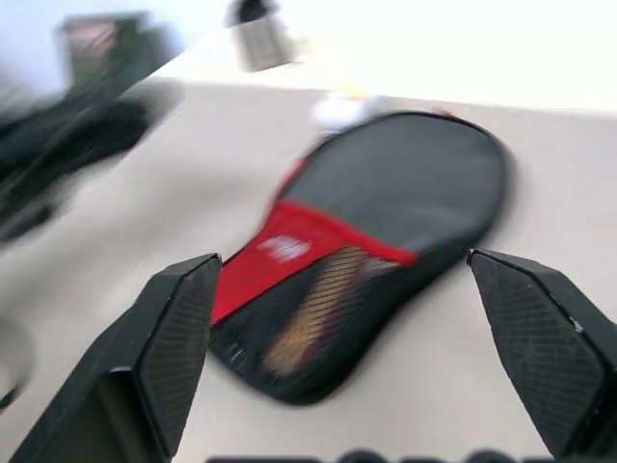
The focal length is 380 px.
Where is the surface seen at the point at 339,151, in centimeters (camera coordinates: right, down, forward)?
(3.4, -7.5, 35.6)

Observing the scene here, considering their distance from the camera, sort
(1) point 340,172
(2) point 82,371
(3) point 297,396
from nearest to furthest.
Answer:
1. (2) point 82,371
2. (3) point 297,396
3. (1) point 340,172

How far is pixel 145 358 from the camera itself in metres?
0.061

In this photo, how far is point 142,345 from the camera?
0.205 ft

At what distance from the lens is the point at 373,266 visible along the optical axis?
0.858 ft

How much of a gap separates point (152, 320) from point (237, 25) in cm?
59.9

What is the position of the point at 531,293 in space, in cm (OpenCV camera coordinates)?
(4.7, 1.3, 7.7)

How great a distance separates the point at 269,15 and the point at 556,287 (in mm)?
587

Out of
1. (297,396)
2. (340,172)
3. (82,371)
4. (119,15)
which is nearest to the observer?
(82,371)

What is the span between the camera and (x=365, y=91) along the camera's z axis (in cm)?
43.4

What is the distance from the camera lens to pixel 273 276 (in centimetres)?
27.8

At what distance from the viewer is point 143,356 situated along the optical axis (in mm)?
61

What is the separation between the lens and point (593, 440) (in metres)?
0.063

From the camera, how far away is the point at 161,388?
67mm

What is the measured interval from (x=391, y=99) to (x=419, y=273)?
234mm

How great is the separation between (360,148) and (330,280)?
14.8 cm

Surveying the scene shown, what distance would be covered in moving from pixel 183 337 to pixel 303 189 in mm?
264

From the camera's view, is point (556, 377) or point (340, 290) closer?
point (556, 377)

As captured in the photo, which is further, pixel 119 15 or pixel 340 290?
pixel 119 15

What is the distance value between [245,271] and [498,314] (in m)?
0.216

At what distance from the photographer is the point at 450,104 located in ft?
1.255

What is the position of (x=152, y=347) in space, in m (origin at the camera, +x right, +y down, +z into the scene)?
(-0.025, 0.019, 0.064)

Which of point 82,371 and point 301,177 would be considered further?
point 301,177
